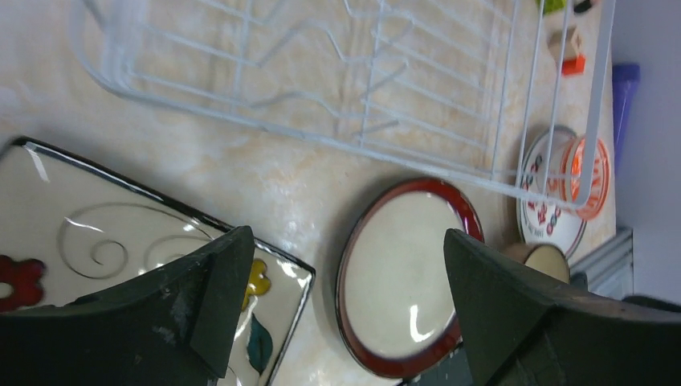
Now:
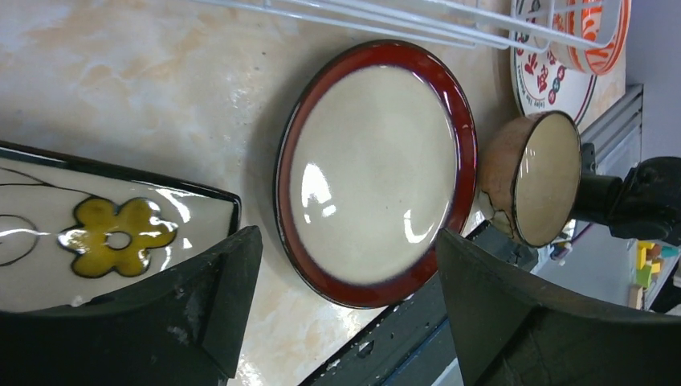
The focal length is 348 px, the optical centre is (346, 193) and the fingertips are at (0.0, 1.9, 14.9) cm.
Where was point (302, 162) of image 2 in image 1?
[358, 251]
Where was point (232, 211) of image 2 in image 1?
[310, 280]
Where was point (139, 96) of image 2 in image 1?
[268, 192]
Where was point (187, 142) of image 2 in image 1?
[288, 226]
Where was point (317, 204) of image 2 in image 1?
[362, 283]
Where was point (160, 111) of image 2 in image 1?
[277, 203]
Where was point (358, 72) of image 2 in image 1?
[407, 195]
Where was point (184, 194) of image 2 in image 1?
[285, 262]
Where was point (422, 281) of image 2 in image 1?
[427, 365]
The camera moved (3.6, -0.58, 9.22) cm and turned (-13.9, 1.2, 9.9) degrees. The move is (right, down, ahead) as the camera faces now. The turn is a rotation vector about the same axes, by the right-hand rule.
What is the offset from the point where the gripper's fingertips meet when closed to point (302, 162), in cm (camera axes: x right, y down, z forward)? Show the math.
Match in image 1: (358, 251)
Lens distortion: small
Corrected for the turn = (358, 251) rotated by (13.9, -1.2, -9.9) degrees = (353, 164)
Shift in x = 353 - 302 = 51 px
Pixels from centre = 353 - 346 = 7 px
Depth = (focal length * move right - pixels from centre * move ahead) / shift = (348 * 3.6 - 7 * 9.22) / 51 = (1252.8 - 64.54) / 51 = 1188.26 / 51 = 23.3 cm
Right of the camera = (x - centre x) * depth / focal length = (302 - 346) * 23.3 / 348 = -2.9 cm
Down from the camera = (y - centre y) * depth / focal length = (162 - 193) * 23.3 / 348 = -2.1 cm
Offset = (right, down, depth) - fingertips = (-2.9, -2.1, 23.3) - (0.0, 1.9, 14.9) = (-2.9, -4.0, 8.4) cm
Would closing now pinch that exact spot? no
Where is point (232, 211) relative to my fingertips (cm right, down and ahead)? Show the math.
Match in image 1: (310, 280)
Lens distortion: small
Corrected for the turn = (310, 280) rotated by (13.9, -1.2, -9.9) degrees = (312, 200)
Shift in x = 312 - 232 = 80 px
Pixels from centre = 312 - 346 = -34 px
Depth = (focal length * move right - pixels from centre * move ahead) / shift = (348 * 3.6 - (-34) * 9.22) / 80 = (1252.8 - (-313.48)) / 80 = 1566.28 / 80 = 19.6 cm
Right of the camera = (x - centre x) * depth / focal length = (232 - 346) * 19.6 / 348 = -6.4 cm
Down from the camera = (y - centre y) * depth / focal length = (211 - 193) * 19.6 / 348 = 1.0 cm
Offset = (right, down, depth) - fingertips = (-6.4, 1.0, 19.6) - (0.0, 1.9, 14.9) = (-6.4, -0.9, 4.7) cm
Would closing now pinch that exact spot? no
